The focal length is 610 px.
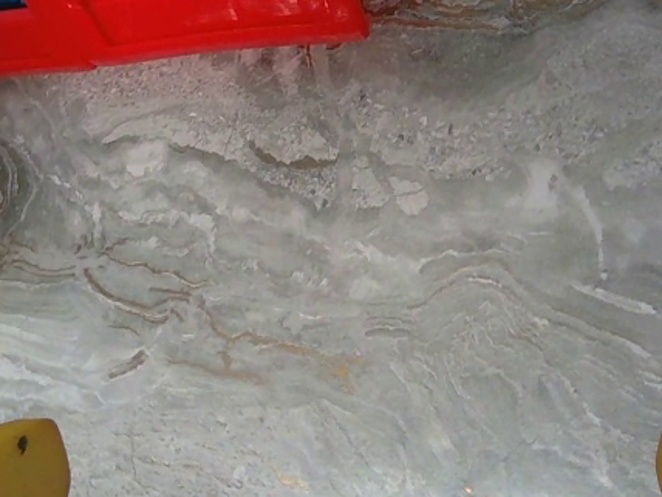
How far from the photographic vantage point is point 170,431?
26.4cm

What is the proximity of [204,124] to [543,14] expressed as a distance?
0.467ft

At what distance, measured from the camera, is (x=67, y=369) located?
0.290 metres

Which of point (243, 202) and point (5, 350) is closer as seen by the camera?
point (243, 202)

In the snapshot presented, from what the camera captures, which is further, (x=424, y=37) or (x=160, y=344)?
(x=160, y=344)

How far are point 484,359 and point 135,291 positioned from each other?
0.511 ft

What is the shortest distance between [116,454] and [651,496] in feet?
0.707

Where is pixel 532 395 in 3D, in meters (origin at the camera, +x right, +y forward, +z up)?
(0.067, 0.201, -0.049)

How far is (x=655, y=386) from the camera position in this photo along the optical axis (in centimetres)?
18.5

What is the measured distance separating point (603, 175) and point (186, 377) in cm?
18.3

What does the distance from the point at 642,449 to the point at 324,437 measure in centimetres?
11.0

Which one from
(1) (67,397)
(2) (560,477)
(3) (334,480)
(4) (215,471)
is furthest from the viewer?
(1) (67,397)

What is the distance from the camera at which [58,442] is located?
95mm

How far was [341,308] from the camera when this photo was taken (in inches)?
9.08

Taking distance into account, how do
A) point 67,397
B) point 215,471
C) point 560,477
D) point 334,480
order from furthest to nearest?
point 67,397 > point 215,471 > point 334,480 > point 560,477

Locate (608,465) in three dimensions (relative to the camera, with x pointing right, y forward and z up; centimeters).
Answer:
(8.8, 19.1, -6.9)

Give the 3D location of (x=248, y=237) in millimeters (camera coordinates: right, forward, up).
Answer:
(-34, 248, 5)

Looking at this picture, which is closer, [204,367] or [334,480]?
[334,480]

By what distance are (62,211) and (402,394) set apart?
18.5cm

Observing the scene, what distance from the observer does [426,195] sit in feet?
0.711

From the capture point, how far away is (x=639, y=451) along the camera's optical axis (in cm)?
18.7

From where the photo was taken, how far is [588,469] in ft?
0.634

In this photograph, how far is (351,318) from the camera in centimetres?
22.9
